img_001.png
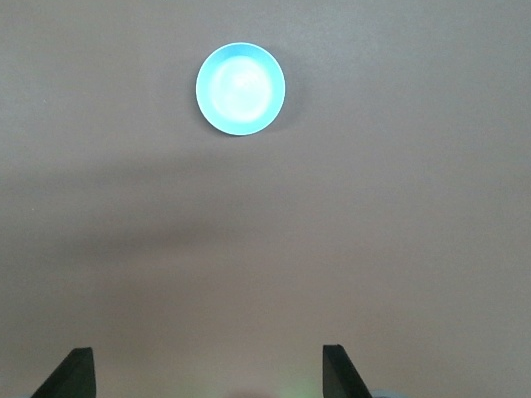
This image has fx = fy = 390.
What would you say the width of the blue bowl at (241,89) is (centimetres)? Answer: 12.5 centimeters
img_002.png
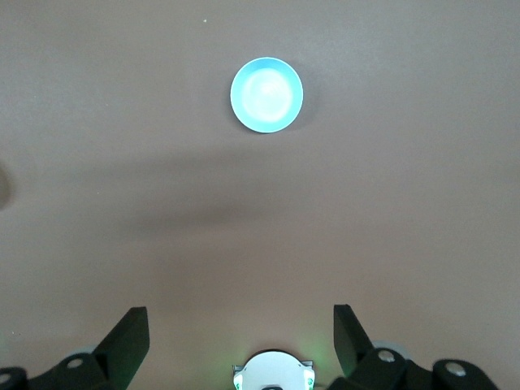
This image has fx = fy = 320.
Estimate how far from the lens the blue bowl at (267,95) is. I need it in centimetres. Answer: 55.0 centimeters
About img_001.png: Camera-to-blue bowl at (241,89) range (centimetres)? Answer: 55.2 centimeters
